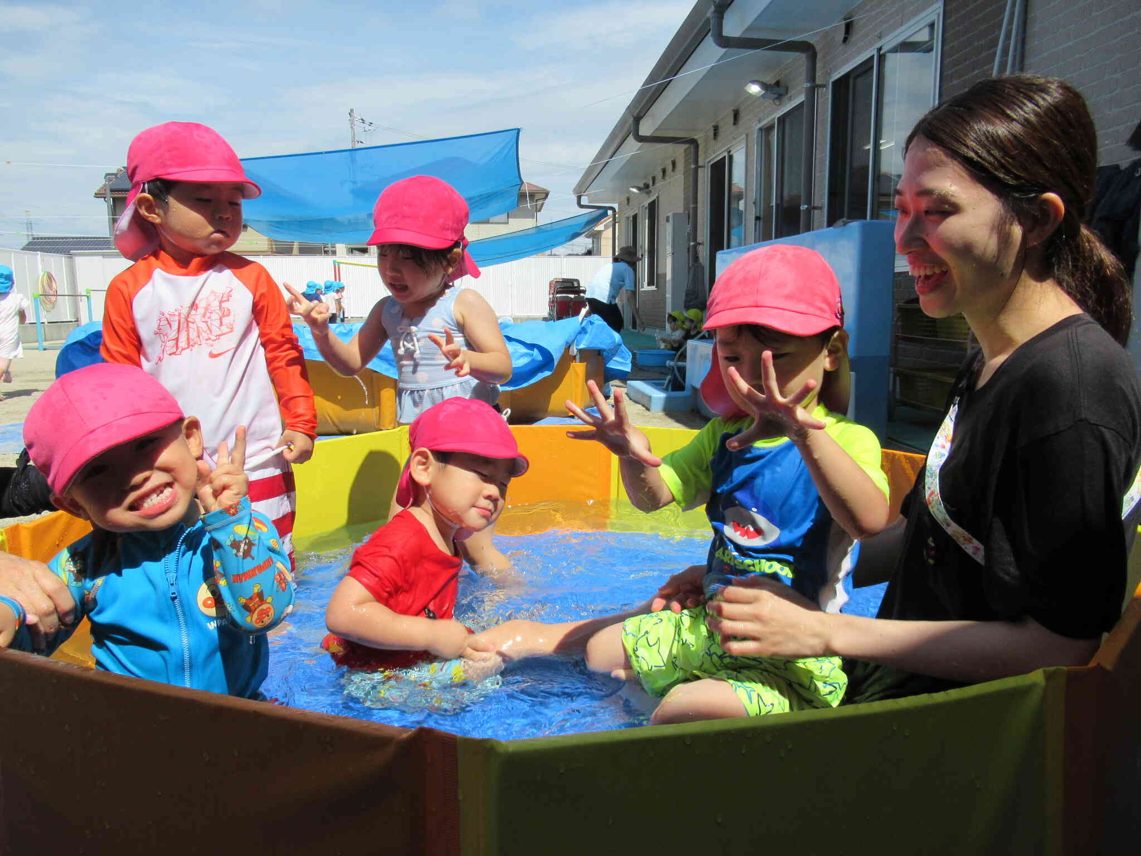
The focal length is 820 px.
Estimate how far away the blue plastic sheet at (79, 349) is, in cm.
478.1
